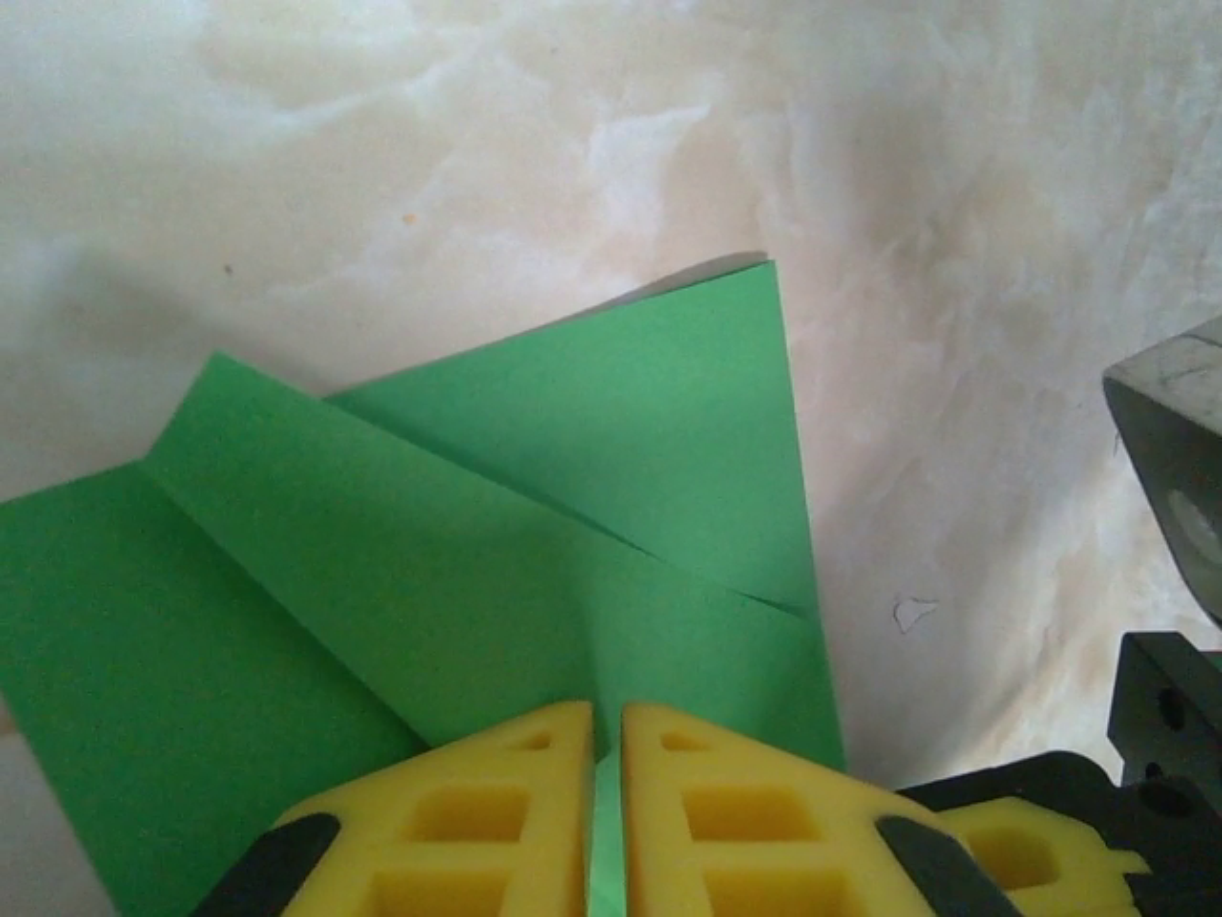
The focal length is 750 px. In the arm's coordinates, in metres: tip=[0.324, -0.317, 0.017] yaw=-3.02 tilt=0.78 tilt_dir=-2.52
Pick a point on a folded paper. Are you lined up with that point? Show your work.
Folded paper: pixel (575, 497)
Going straight down, the gripper lands at: (588, 730)
Gap right in the image ≈ -0.003 m
Gap up in the image ≈ 0.031 m
Image right, in the arm's axes = (cos(yaw), sin(yaw)) = (cos(-3.02), sin(-3.02)) = (-0.993, -0.121)
Image up, in the arm's axes = (-sin(yaw), cos(yaw)) = (0.121, -0.993)
Move = gap right · image right + gap up · image up = -0.003 · (-0.993, -0.121) + 0.031 · (0.121, -0.993) = (0.007, -0.030) m
Goal = tip + move = (0.324, -0.317) + (0.007, -0.030) = (0.331, -0.347) m
Distance to move = √(0.007² + (-0.030)²) = 0.031 m
Lined up (within 0.02 m)? 0.031 ≥ 0.02, so no
